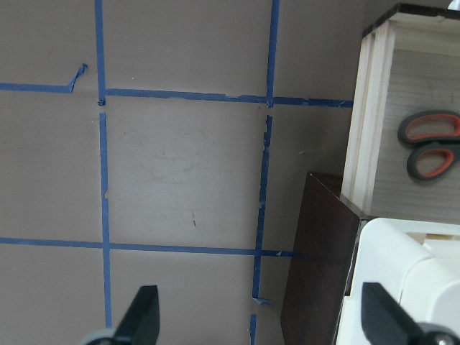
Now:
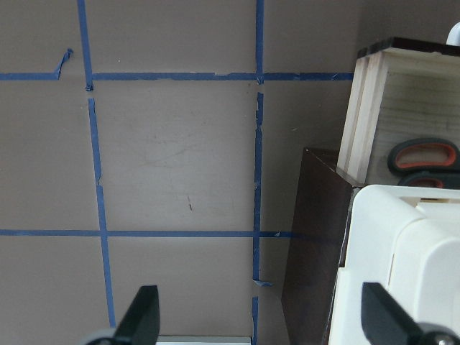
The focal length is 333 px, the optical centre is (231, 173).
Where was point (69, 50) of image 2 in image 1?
[84, 65]
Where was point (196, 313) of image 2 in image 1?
[194, 328]
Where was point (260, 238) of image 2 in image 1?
[261, 257]
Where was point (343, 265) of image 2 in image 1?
[348, 294]
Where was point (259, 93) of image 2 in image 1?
[268, 116]
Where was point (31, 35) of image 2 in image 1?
[48, 48]
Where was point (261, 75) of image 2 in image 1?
[271, 98]
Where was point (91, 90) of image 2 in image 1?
[103, 104]
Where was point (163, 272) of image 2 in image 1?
[163, 286]
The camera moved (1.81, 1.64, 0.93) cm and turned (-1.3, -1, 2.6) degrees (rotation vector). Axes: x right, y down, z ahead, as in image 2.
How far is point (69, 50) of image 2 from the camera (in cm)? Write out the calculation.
Same point in image 1: (84, 65)
Lens distortion: small
Without the rotation = (84, 65) rotated by (1.3, 1, -2.6) degrees = (85, 64)
Shift in x = 85 - 69 = 16 px
Pixels from centre = 85 - 231 = -146 px
Depth = (focal length · move right - pixels from centre · move ahead) / shift = (333 · 1.81 - (-146) · 0.93) / 16 = (602.73 - (-135.78)) / 16 = 738.51 / 16 = 46.2 cm
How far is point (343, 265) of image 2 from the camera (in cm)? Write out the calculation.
Same point in image 1: (348, 294)
Lens distortion: small
Without the rotation = (348, 294) rotated by (1.3, 1, -2.6) degrees = (359, 281)
Shift in x = 359 - 343 = 16 px
Pixels from centre = 359 - 231 = 128 px
Depth = (focal length · move right - pixels from centre · move ahead) / shift = (333 · 1.81 - 128 · 0.93) / 16 = (602.73 - 119.04) / 16 = 483.69 / 16 = 30.2 cm
